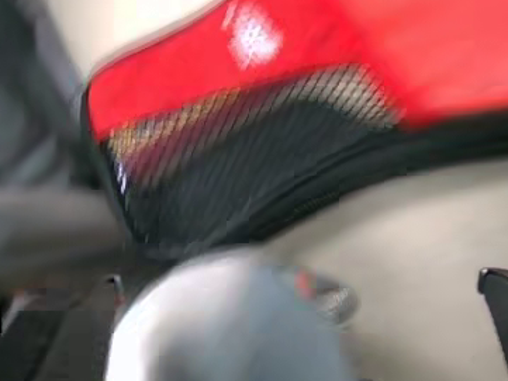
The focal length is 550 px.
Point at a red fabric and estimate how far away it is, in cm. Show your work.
Position in the image: (172, 73)
Endpoints: (102, 69), (329, 1)
Size in pixels = √((329 - 102)² + (69 - 1)²) = 237 px
Actual size ≈ 10.7 cm
Distance = focal length · actual size / size in pixels = 550 · 10.7 / 237 = 24.8 cm
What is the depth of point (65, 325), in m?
0.075
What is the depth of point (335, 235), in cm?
21.2
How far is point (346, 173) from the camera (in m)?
0.202
